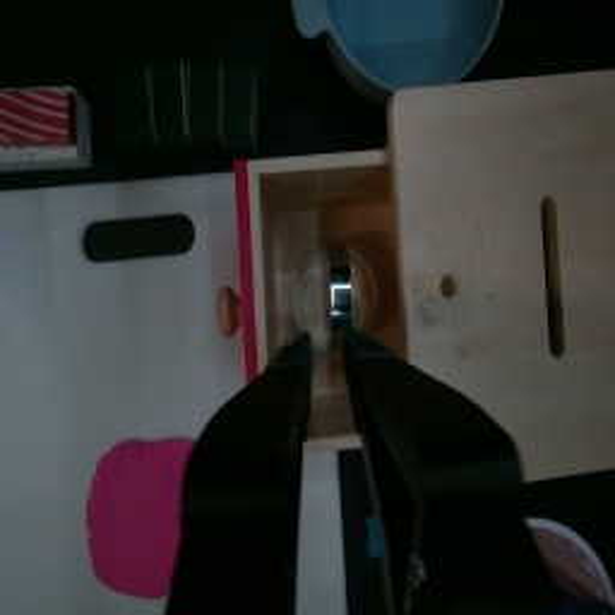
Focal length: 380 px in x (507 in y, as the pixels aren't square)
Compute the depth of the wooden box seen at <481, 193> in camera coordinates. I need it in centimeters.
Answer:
18.7cm
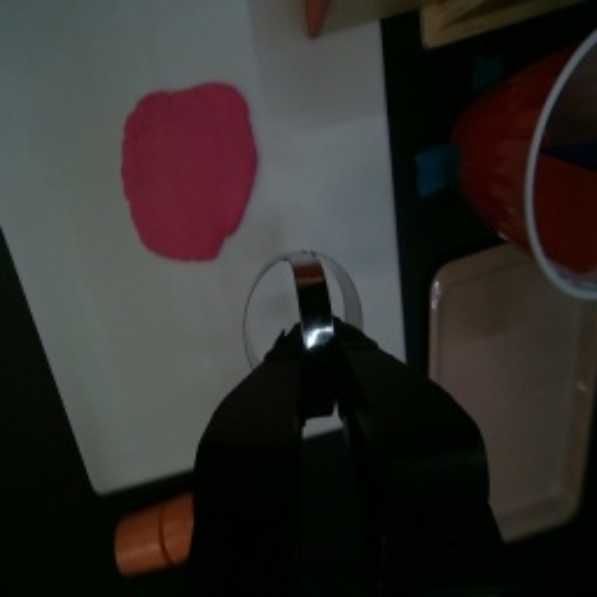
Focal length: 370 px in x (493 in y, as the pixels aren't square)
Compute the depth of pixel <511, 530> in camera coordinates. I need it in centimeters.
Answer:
35.7cm
